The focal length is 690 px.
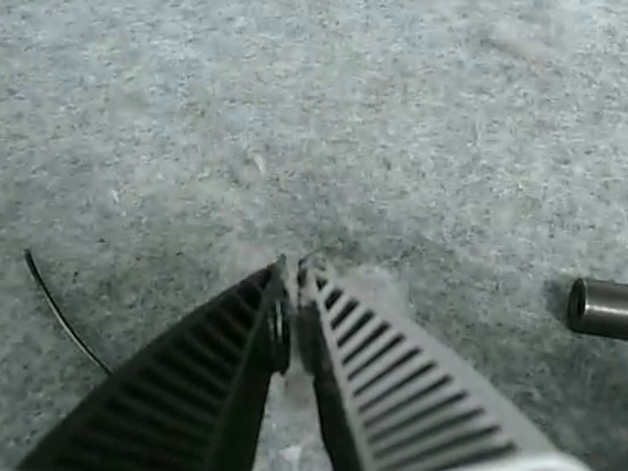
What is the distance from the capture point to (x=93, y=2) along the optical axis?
0.299m

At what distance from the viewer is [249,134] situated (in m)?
0.259

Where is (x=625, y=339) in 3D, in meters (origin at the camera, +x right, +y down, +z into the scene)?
(0.094, 0.031, 0.212)

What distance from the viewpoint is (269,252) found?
0.232 m

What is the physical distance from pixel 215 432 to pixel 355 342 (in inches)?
1.06

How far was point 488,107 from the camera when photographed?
270 millimetres

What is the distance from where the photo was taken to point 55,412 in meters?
0.203

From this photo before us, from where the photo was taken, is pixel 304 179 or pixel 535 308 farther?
pixel 304 179

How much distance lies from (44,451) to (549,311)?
0.564 ft

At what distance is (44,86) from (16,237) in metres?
0.071

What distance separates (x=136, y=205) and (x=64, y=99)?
0.061m

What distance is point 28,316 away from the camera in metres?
0.220

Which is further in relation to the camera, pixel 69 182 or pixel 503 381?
pixel 69 182

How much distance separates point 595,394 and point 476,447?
0.137 m

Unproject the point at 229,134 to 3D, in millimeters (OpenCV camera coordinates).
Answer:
(-32, -38, 259)

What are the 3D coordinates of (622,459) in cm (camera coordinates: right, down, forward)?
(8.6, 6.2, 19.8)

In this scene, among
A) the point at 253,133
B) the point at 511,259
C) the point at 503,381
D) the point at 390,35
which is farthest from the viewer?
the point at 390,35

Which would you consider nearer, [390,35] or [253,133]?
[253,133]

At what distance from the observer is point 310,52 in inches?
11.22

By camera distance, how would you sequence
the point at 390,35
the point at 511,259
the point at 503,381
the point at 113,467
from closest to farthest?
1. the point at 113,467
2. the point at 503,381
3. the point at 511,259
4. the point at 390,35

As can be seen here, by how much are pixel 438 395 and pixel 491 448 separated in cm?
1.2

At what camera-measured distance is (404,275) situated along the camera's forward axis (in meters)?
0.228

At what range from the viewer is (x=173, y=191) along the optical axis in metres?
0.245
